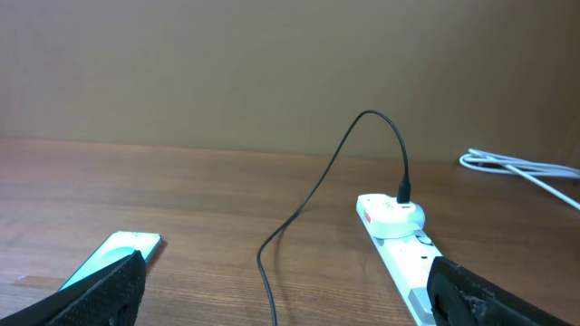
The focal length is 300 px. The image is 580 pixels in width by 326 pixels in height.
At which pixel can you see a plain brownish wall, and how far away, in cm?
(271, 62), 57.5 cm

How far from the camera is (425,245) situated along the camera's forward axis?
348 mm

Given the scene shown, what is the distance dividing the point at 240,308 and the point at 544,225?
45.5cm

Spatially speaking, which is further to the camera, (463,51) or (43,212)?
(463,51)

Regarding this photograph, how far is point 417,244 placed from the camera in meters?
0.348

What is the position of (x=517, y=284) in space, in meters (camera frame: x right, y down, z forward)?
(0.261, 0.139, 0.330)

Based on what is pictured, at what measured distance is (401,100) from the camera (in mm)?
588

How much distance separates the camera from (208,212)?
17.40 inches

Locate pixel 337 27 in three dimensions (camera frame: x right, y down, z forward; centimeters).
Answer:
(9.3, -24.7, 53.8)

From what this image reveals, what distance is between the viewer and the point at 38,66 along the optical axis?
616 millimetres

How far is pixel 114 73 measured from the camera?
610 mm

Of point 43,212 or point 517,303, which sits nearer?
point 517,303

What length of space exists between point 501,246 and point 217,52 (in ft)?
1.862

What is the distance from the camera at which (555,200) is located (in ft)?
1.646

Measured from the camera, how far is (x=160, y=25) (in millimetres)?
561

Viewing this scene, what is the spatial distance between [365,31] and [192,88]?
0.359 m

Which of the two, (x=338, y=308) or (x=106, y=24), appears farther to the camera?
(x=106, y=24)

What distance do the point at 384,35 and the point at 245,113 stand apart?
0.311m
